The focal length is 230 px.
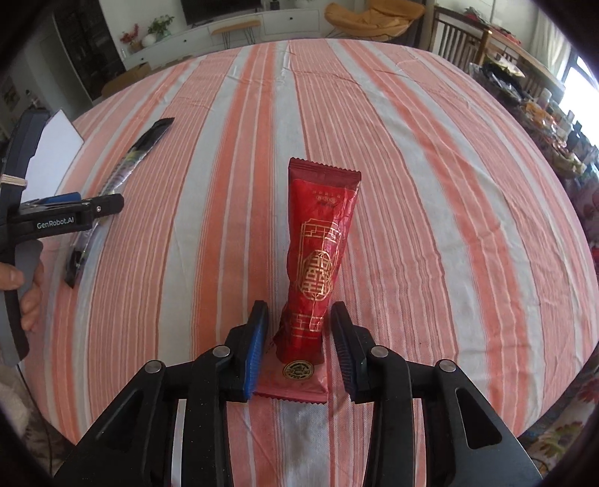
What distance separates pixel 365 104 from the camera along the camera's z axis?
0.216m

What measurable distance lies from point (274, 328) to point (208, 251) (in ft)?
0.224

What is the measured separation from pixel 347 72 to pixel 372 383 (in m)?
0.364

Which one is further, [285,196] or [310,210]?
[285,196]

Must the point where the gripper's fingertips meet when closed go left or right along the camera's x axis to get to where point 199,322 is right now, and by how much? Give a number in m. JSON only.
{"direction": "left", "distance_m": 0.061}

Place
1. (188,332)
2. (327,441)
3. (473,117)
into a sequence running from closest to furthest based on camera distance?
1. (327,441)
2. (188,332)
3. (473,117)

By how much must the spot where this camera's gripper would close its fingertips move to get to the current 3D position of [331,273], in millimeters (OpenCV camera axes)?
(14, -25, -29)

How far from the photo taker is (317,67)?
10.64 inches

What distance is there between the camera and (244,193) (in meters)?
0.168

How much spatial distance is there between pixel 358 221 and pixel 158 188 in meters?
0.175

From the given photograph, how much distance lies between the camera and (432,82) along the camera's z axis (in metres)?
0.256

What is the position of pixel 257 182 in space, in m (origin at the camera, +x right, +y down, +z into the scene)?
(-0.030, -0.050, 0.171)

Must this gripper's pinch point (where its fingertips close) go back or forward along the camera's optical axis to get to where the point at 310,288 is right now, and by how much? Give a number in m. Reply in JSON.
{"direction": "back", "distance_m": 0.032}

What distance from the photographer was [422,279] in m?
0.130

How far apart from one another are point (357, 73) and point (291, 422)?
39.6 centimetres

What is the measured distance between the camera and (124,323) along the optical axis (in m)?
0.128

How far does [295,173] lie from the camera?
102 mm

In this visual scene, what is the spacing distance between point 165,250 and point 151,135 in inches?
6.33

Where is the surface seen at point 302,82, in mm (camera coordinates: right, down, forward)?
(8, -215, 245)

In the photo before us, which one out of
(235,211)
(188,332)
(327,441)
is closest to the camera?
(327,441)

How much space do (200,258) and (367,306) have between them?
0.111 meters

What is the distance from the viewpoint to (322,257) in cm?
9.7

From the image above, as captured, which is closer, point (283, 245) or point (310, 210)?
point (310, 210)

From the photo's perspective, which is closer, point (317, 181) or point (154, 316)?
point (317, 181)

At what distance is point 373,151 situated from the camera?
0.591 ft

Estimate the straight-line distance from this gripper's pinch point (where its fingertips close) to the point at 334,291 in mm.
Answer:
24

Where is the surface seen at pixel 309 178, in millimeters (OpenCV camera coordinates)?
(6, -31, 100)
